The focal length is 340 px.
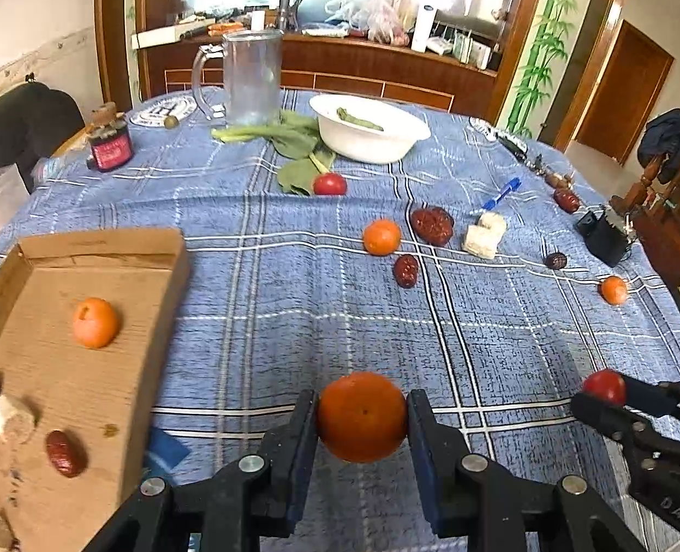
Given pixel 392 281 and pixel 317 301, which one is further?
pixel 392 281

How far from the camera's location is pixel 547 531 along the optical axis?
5.1 centimetres

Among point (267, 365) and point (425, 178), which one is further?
point (425, 178)

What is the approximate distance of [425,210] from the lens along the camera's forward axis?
30.7 cm

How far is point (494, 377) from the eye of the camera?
8.32 inches

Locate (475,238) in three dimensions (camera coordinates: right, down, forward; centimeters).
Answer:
(12.3, -3.7, 29.0)

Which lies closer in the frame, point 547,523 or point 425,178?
point 547,523

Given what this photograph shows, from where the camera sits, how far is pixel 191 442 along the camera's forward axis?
0.16 m

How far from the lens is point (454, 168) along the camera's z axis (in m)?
0.42

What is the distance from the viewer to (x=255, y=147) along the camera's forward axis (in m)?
0.39

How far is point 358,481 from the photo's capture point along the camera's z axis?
16.0cm

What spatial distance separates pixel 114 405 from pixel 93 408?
0.059 ft

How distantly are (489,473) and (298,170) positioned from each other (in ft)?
1.16

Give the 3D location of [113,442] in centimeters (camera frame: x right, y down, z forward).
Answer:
(-14.1, 9.6, 15.2)

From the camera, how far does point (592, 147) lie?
3.44 m

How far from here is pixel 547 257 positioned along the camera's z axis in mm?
308

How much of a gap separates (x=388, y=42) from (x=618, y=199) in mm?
2927

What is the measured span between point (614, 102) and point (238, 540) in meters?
5.19

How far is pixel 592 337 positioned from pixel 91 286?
0.45 metres

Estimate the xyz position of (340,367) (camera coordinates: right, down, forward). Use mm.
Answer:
(0, 59, 209)

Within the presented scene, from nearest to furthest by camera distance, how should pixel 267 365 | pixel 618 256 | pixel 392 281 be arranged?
pixel 267 365 < pixel 392 281 < pixel 618 256

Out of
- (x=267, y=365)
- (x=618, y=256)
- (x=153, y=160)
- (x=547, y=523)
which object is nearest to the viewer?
(x=547, y=523)

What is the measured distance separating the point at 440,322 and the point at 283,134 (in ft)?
0.99
